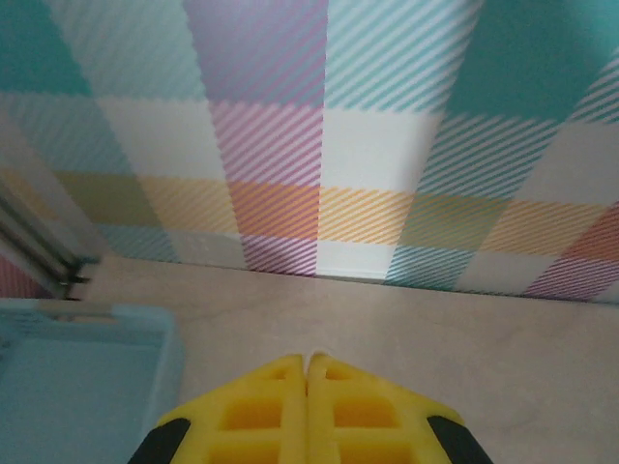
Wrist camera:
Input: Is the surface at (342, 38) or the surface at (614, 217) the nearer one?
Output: The surface at (342, 38)
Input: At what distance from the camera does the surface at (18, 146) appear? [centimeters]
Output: Approx. 34.0 cm
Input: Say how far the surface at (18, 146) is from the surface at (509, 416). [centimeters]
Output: Approx. 54.4 cm
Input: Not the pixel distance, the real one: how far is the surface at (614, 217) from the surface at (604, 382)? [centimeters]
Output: Approx. 19.2 cm
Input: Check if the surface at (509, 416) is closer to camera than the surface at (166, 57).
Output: Nope
